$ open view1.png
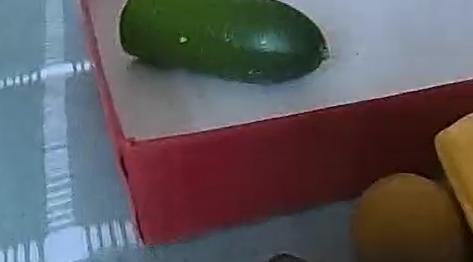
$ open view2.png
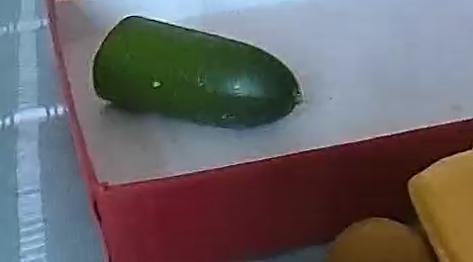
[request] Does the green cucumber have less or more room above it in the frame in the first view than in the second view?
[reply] less
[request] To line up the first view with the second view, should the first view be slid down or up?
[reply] down
